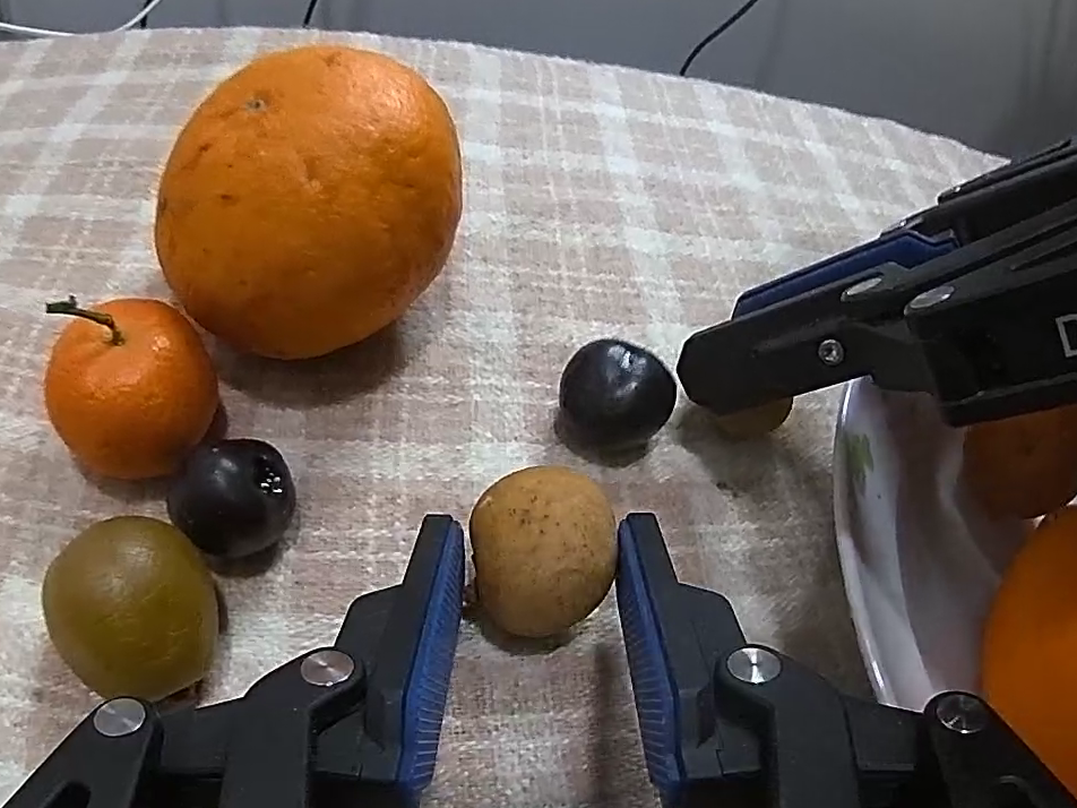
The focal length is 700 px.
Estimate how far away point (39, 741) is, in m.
0.085
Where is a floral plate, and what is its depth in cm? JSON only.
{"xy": [866, 509], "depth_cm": 12.4}
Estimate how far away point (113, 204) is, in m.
0.173
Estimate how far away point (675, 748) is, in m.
0.070
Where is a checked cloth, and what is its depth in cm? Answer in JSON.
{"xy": [666, 147], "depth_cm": 25.0}
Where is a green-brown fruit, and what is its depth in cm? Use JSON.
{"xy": [130, 601], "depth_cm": 9.0}
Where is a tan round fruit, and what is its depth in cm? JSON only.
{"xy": [543, 549], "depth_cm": 11.0}
